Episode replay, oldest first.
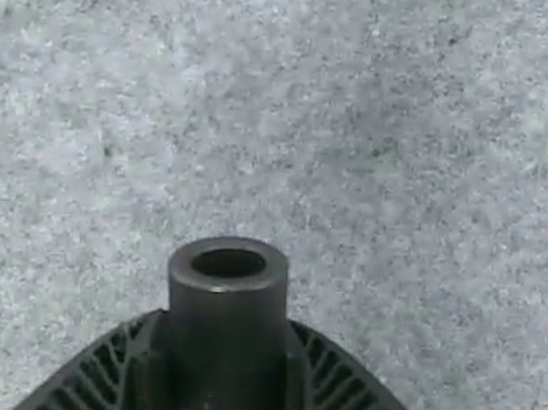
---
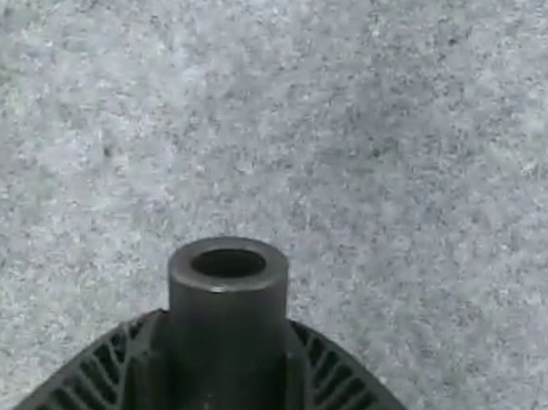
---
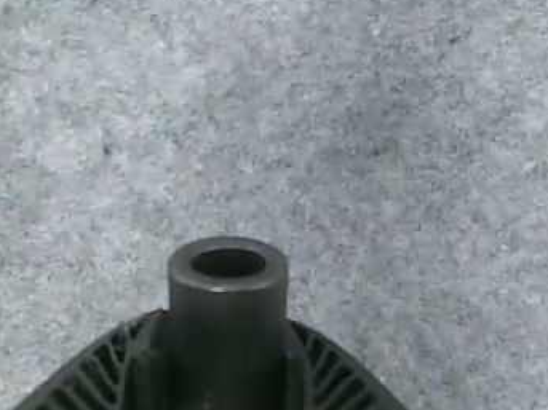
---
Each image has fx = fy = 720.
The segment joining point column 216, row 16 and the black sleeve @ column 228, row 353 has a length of 21.4 centimetres.
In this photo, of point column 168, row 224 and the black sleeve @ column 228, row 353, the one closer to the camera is the black sleeve @ column 228, row 353.
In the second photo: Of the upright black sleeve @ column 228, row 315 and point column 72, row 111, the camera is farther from point column 72, row 111.
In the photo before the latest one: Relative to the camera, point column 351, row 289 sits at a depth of 27.2 centimetres.
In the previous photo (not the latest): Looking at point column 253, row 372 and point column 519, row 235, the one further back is point column 519, row 235.
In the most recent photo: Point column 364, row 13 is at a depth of 29.6 centimetres.
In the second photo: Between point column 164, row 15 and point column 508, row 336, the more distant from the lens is point column 164, row 15.
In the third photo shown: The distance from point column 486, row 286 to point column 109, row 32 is 18.4 centimetres.
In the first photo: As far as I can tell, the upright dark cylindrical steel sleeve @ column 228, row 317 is 11.0 centimetres from the camera.
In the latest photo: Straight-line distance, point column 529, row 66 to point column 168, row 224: 15.5 centimetres.
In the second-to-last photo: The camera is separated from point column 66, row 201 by 28.9 centimetres.
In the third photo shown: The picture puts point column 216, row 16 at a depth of 30.2 centimetres.
